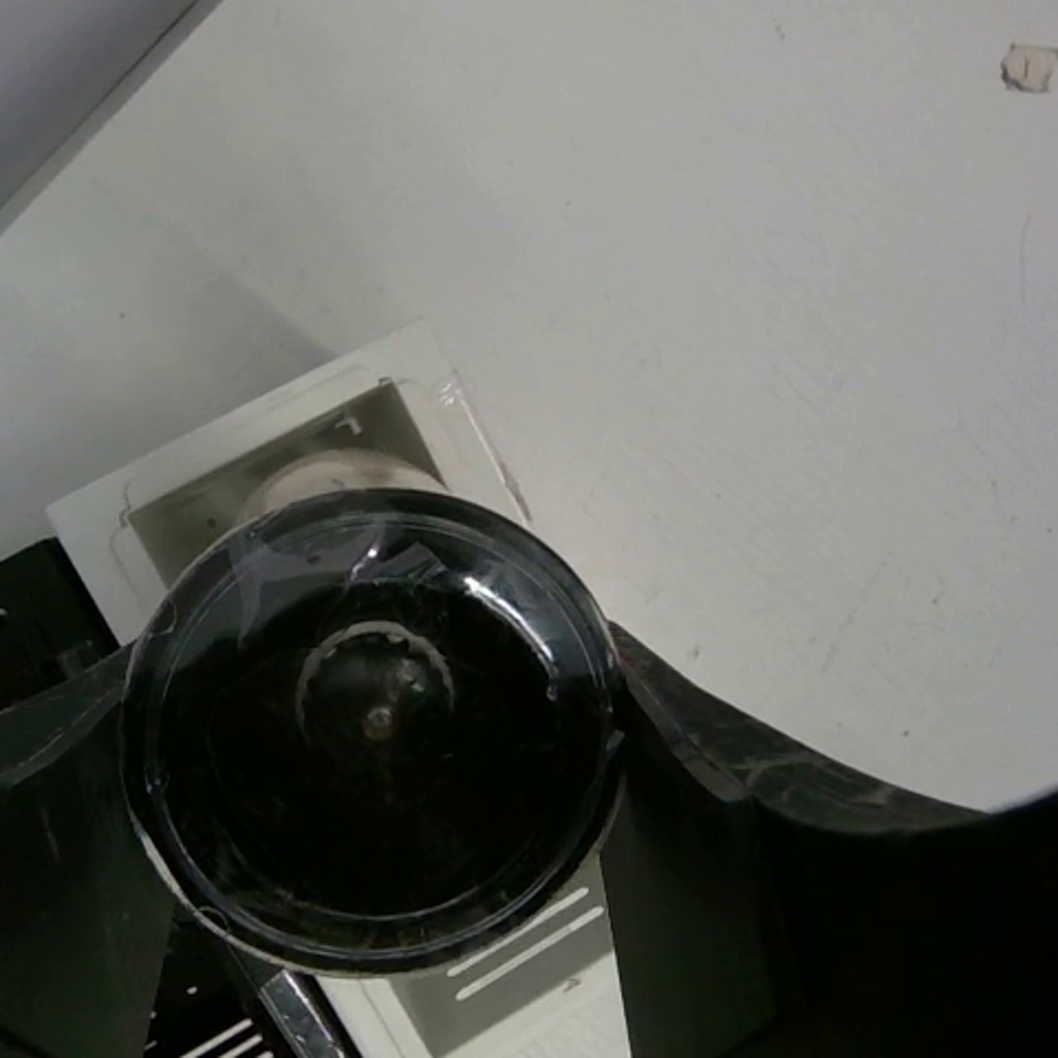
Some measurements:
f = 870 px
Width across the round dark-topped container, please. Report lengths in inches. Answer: 2.4
